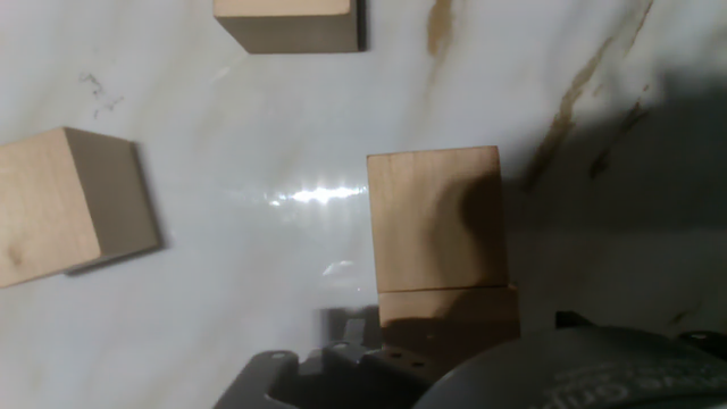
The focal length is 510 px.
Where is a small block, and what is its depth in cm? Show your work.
Pixel: (435, 188)
Endpoints: (432, 151), (442, 287)
Size in the image = sqrt((442 - 432)^2 + (287 - 151)^2) = 136 px
Actual size ≈ 4.9 cm
Depth = focal length * actual size / size in the image = 510 * 4.9 / 136 = 18.4 cm
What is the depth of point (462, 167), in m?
0.184
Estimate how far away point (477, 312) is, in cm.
18.3
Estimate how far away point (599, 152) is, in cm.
23.0
